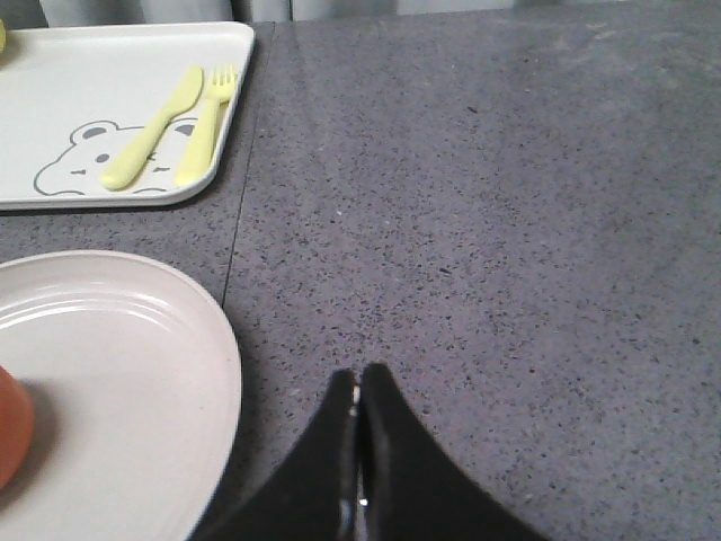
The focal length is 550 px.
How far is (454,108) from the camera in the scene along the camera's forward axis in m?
0.439

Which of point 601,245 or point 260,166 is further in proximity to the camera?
point 260,166

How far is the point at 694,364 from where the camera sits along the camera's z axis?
26.5 cm

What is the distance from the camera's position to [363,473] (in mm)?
92

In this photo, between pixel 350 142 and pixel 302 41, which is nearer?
pixel 350 142

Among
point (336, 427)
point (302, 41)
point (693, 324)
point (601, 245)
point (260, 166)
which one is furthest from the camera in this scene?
point (302, 41)

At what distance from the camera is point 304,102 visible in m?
0.455

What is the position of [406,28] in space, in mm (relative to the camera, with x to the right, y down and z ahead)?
(48, -225, 549)

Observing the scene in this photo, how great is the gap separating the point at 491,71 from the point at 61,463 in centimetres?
42.2

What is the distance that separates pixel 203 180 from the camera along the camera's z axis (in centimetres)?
36.0

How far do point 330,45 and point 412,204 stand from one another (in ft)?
0.807

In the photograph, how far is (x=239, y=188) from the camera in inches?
14.81

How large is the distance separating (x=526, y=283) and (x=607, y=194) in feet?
0.329

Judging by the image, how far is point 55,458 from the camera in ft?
0.805

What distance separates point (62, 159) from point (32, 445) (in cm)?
22.6

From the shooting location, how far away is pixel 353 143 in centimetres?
41.0

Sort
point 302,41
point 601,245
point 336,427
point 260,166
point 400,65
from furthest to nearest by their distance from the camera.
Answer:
point 302,41 > point 400,65 > point 260,166 > point 601,245 > point 336,427

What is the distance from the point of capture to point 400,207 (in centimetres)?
35.5

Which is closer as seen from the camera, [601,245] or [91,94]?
[601,245]

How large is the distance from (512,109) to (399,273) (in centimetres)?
19.8

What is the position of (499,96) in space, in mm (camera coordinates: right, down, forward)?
(115, -130, 450)

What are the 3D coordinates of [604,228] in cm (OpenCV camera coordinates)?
(14.8, -1.7, 33.4)

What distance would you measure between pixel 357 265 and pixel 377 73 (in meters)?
0.235
